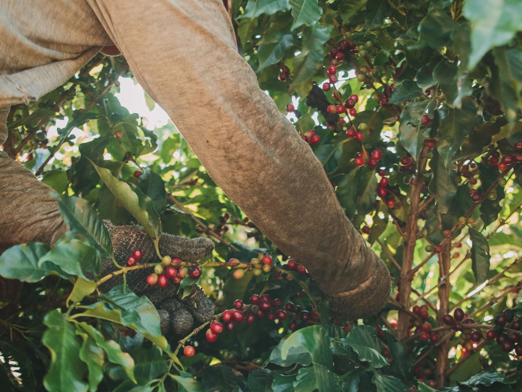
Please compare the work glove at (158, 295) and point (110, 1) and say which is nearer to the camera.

Point (110, 1).

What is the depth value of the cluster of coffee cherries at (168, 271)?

83.4 cm.

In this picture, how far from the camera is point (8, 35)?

66.2 cm.

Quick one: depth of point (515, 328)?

88.6 cm.

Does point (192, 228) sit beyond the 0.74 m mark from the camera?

Yep.

